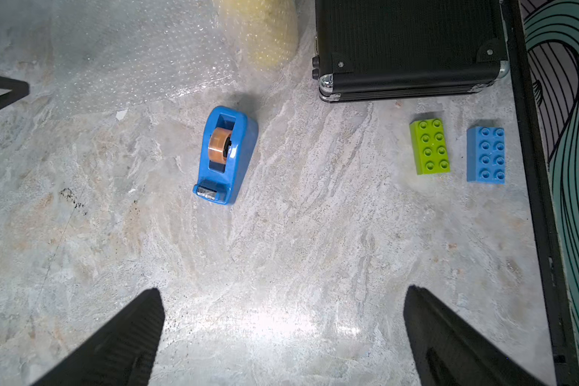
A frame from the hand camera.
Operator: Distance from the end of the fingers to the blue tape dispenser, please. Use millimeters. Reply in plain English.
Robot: I'd put it at 241 mm.
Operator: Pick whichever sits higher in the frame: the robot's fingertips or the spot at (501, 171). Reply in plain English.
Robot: The spot at (501, 171) is higher in the frame.
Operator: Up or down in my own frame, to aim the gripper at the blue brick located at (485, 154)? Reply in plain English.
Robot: In gripper coordinates, pointing straight at the blue brick located at (485, 154) requires the gripper to move down.
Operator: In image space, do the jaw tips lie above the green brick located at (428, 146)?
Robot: No.
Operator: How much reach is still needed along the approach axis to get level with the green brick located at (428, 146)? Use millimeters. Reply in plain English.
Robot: About 230 mm.
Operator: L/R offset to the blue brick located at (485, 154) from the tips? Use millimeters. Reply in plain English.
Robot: About 250 mm to the right.
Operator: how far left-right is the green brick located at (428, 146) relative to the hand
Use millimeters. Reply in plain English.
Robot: 187 mm to the right to line up with the green brick located at (428, 146).
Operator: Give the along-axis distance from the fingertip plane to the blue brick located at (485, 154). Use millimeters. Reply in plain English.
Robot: The blue brick located at (485, 154) is 217 mm ahead.
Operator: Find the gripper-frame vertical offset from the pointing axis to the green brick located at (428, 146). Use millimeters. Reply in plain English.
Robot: The up/down move of the end effector in its own frame that lines it up with the green brick located at (428, 146) is 40 mm down.
